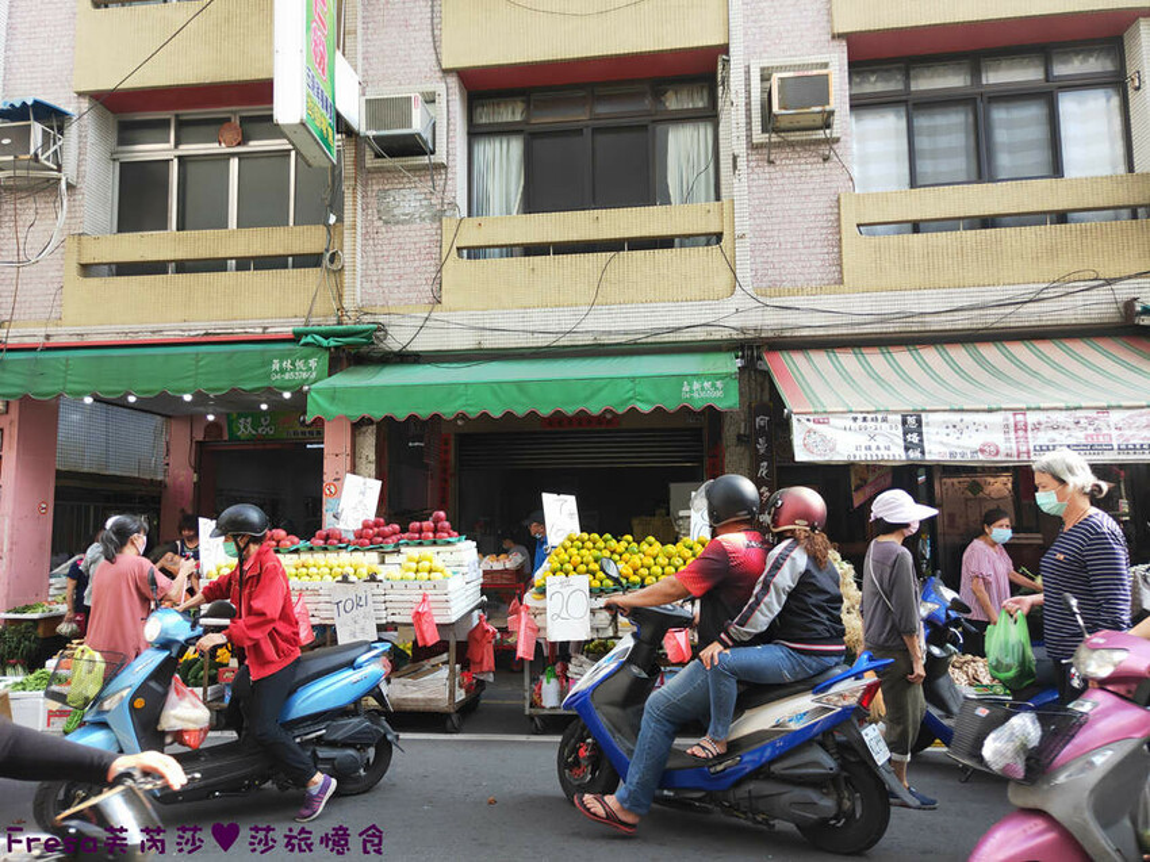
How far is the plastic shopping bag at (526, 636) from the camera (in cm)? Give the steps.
Endpoints: (527, 605), (522, 660)
Actual size ≈ 35.6 cm
Size in the image = √((527 − 522)² + (660 − 605)²) = 55 px
Focal length ≈ 760 px
Distance = focal length × actual size / size in the image = 760 × 35.6 / 55 = 491.9 cm
